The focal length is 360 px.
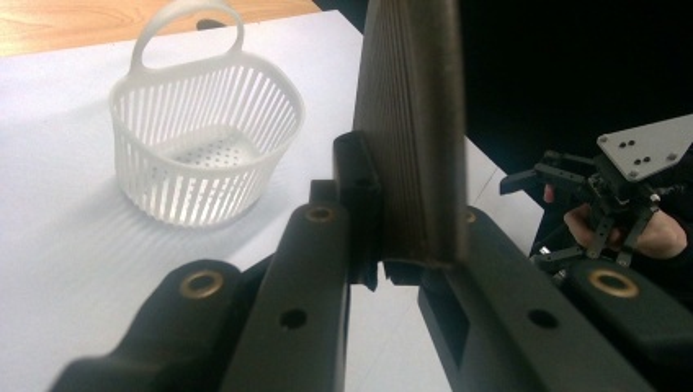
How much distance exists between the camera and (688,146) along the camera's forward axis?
289 millimetres

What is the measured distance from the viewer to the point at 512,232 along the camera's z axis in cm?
51.0

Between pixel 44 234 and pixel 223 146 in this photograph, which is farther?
pixel 223 146

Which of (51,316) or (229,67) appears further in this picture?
(229,67)

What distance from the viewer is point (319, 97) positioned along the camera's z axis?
46.4 centimetres

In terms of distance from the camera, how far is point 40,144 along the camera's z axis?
0.265 meters

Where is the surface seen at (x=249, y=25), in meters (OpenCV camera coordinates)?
(-0.132, -0.232, 0.478)

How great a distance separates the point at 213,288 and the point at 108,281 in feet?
0.747

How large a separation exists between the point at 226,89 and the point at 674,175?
393 millimetres

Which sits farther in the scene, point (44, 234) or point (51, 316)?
point (44, 234)

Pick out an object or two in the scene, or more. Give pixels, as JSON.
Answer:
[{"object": "comb", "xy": [414, 123]}]

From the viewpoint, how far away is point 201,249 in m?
0.281

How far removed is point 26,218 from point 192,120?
0.136m

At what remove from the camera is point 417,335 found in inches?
13.25

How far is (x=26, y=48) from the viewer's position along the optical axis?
319 millimetres

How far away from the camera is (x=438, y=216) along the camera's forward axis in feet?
0.209

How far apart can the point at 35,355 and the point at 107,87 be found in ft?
0.741

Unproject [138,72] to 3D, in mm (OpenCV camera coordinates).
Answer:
(-132, -78, 223)
